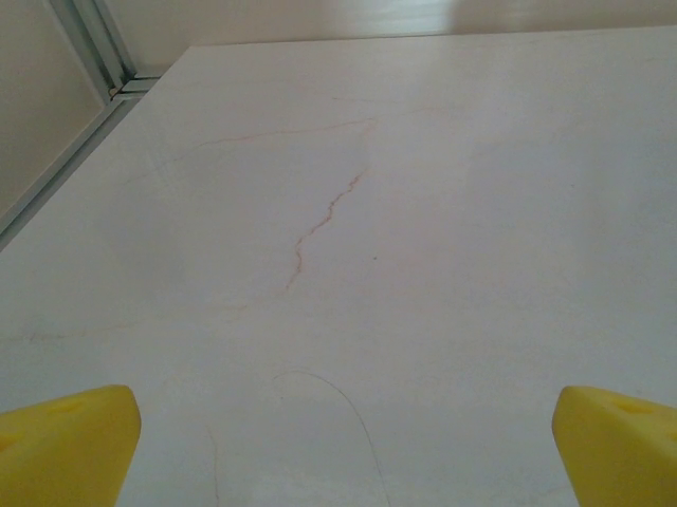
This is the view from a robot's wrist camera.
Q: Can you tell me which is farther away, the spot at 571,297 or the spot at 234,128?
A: the spot at 234,128
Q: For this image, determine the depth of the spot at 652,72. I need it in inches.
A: 12.5 inches
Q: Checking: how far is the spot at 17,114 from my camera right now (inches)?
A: 14.0 inches
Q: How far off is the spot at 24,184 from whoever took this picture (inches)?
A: 14.0 inches
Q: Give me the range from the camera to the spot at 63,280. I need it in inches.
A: 8.9 inches
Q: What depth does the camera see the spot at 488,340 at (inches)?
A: 7.0 inches
